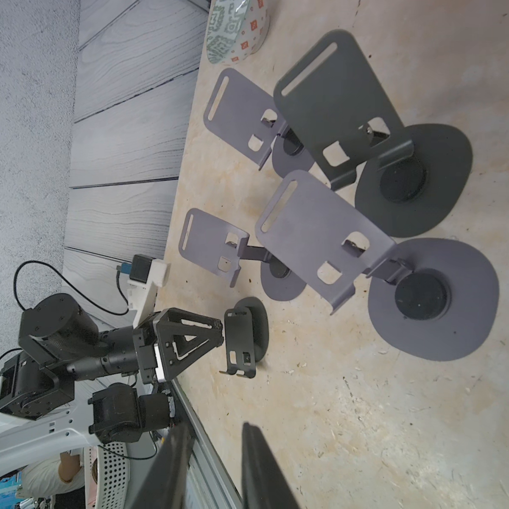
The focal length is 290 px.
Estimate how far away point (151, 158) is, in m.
0.675
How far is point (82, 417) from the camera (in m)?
0.471
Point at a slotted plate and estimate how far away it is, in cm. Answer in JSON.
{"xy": [304, 237], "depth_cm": 20.0}
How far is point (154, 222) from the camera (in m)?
0.728
